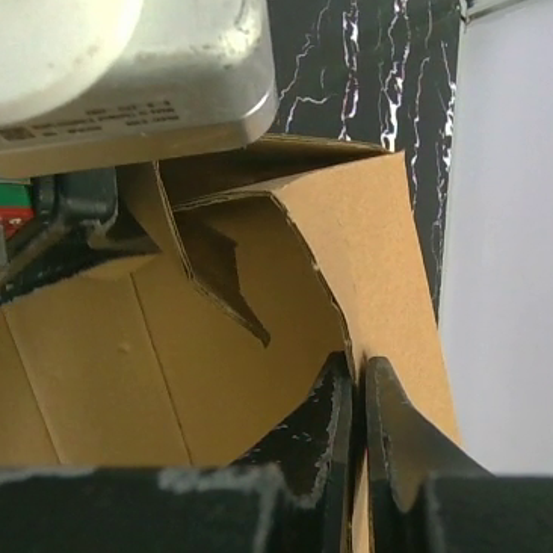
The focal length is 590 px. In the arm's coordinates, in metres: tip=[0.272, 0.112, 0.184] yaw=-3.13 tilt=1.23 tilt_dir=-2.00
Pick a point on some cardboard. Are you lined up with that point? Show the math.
Cardboard: pixel (163, 364)
Going straight down, the gripper lands at: (75, 380)
Error right in the image: about 0.017 m
Error up in the image: about 0.007 m
Image right, in the arm's axes = (cos(yaw), sin(yaw)) = (cos(-3.13), sin(-3.13)) = (-1.000, -0.012)
Image up, in the arm's axes = (-sin(yaw), cos(yaw)) = (0.012, -1.000)
Move = error right * image right + error up * image up = 0.017 * (-1.000, -0.012) + 0.007 * (0.012, -1.000) = (-0.017, -0.007) m
Target = tip + move = (0.272, 0.112) + (-0.017, -0.007) = (0.255, 0.105) m
Distance to move = sqrt((-0.017)^2 + (-0.007)^2) = 0.018 m
Lined up (within 0.02 m)? 0.018 < 0.02, so yes
